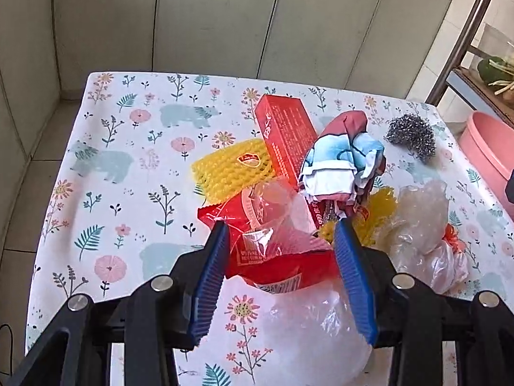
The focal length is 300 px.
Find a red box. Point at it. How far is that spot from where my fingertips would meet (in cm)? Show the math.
Where the fingertips would meet: at (284, 231), depth ≈ 13.1 cm
Red box: at (287, 130), depth ≈ 26.0 cm
Forward = object depth - fingertip depth = 26.0 - 13.1 = 12.9 cm
Right of the fingertips ≈ 0.2 cm
Down from the fingertips ≈ -5.6 cm
Distance = √(forward² + right² + down²) = √(12.9² + 0.2² + (-5.6)²) = 14.1 cm
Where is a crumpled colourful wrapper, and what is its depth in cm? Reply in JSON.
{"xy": [344, 164], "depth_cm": 15.2}
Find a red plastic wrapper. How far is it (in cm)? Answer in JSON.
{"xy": [273, 250], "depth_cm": 12.8}
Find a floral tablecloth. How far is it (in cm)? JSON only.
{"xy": [119, 164], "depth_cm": 23.0}
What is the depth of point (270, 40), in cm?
101.0
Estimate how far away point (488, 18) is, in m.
0.889
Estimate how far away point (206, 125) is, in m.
0.298
